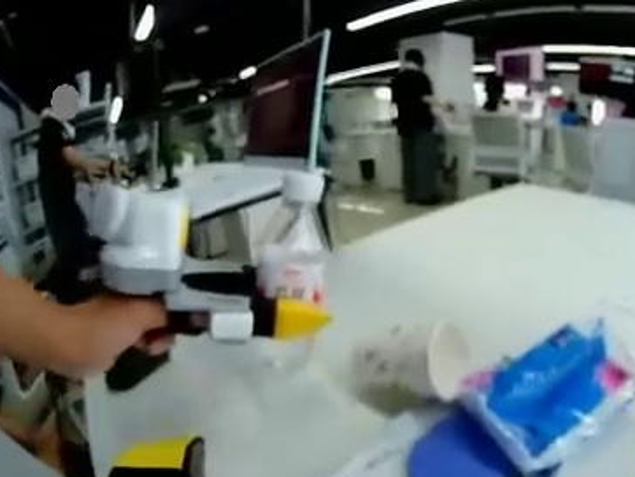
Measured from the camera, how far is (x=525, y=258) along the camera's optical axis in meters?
0.520

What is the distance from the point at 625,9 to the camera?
2943 mm

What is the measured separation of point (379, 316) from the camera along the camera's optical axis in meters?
0.440

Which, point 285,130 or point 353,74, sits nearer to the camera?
point 285,130

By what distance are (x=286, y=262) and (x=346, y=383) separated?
137 mm

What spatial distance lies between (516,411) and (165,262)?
26.5 centimetres

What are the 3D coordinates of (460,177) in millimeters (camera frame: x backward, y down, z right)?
(-3539, -639, 1416)

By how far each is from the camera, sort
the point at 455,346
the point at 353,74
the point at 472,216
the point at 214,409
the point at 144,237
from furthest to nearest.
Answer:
the point at 353,74 → the point at 472,216 → the point at 214,409 → the point at 455,346 → the point at 144,237

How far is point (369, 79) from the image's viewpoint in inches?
217.17

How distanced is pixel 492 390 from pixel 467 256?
1.187 feet

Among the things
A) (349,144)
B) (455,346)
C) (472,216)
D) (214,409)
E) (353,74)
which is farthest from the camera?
(353,74)

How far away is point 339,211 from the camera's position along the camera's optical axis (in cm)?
410.9

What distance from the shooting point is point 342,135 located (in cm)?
518.0

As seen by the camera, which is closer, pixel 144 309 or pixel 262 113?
pixel 144 309

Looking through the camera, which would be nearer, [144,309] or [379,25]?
[144,309]

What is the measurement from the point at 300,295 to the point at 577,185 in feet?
8.063

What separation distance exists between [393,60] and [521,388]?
6.059m

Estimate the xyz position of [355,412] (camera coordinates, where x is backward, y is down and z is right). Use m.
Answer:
(-0.296, 0.150, 0.027)

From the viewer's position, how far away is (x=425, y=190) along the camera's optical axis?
3.691 metres

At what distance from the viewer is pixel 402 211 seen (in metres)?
3.724

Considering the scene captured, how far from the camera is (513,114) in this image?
2.548 metres

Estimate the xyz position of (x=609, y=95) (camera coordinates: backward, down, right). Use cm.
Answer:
(-231.4, -136.1, 238.3)

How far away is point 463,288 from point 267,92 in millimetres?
576
